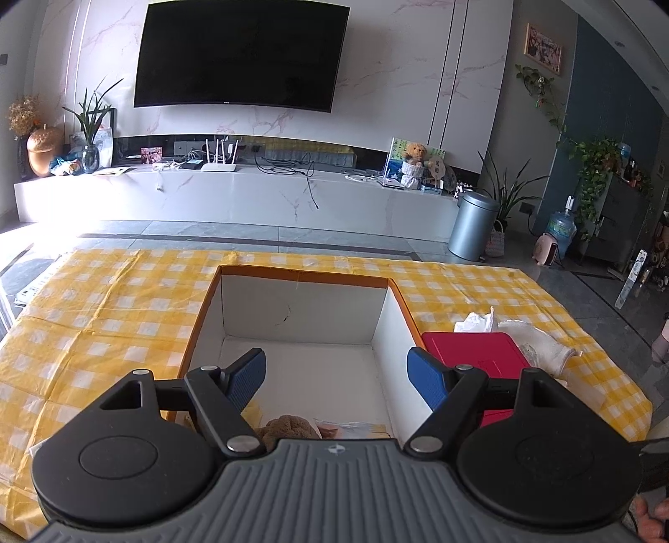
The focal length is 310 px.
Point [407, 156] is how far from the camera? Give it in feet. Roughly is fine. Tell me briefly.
Looks like 6 ft.
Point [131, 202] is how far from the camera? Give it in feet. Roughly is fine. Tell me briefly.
Looks like 5 ft.
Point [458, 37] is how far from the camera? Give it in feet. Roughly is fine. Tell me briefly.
Looks like 5 ft.
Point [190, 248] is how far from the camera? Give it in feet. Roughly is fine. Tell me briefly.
Looks like 5 ft.
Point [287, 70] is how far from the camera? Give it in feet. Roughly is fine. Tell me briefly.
Looks like 5 ft.
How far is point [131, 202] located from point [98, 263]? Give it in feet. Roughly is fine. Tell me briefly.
Somewhere around 4 ft.
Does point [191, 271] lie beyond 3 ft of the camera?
no
